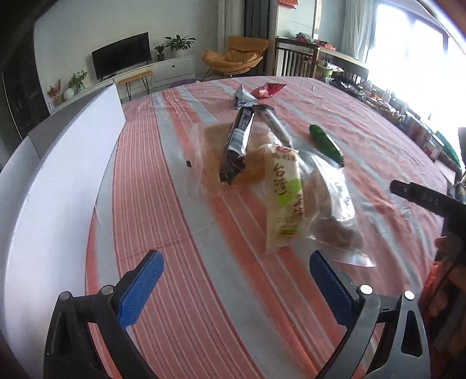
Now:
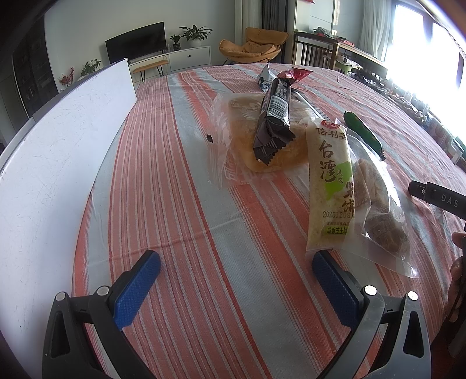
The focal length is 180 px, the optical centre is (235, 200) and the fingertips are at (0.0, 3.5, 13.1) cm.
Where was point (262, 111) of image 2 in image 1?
[227, 143]
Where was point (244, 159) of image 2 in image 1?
[215, 179]
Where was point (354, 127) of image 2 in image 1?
[316, 140]
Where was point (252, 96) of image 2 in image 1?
[222, 124]
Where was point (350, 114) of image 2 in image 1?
[314, 127]
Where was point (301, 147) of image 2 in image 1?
[261, 166]
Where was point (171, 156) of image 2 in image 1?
[159, 176]
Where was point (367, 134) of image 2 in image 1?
[327, 146]
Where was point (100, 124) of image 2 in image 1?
[97, 149]
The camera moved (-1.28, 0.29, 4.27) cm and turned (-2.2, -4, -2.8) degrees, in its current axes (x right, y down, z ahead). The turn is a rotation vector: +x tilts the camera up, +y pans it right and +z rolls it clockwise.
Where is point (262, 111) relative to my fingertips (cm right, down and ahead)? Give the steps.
Same point in image 1: (227, 143)
Lens distortion: too large to triangulate
Depth by eye ≈ 11.1 cm
Right of the camera ≈ 1.8 cm
Down from the camera ≈ -6.0 cm
From the fingertips = (right, down, depth) - fingertips = (1.8, -6.0, 11.1) - (0.0, 3.5, 13.1) = (1.8, -9.5, -2.0) cm
If I closed now, would that point be between the fingertips? no
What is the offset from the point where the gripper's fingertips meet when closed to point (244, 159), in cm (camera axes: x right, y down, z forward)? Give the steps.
Same point in image 1: (215, 179)
Lens distortion: small
Corrected for the turn = (215, 179) rotated by (2.2, 4, 2.8) degrees = (229, 171)
Disparity in x = 229 - 244 = -15 px
Pixels from centre = 229 - 235 = -6 px
Depth = (focal length · move right - pixels from centre · move ahead) / disparity = (180 · (-1.28) - (-6) · 4.27) / (-15) = (-230.4 - (-25.62)) / (-15) = -204.78 / (-15) = 13.7 cm
Right of the camera = (x - centre x) · depth / focal length = (244 - 235) · 13.7 / 180 = 0.7 cm
Down from the camera = (y - centre y) · depth / focal length = (159 - 200) · 13.7 / 180 = -3.1 cm
From the fingertips = (right, down, depth) - fingertips = (0.7, -3.1, 13.7) - (0.0, 3.5, 13.1) = (0.7, -6.6, 0.6) cm
If I closed now, would that point be between the fingertips? no
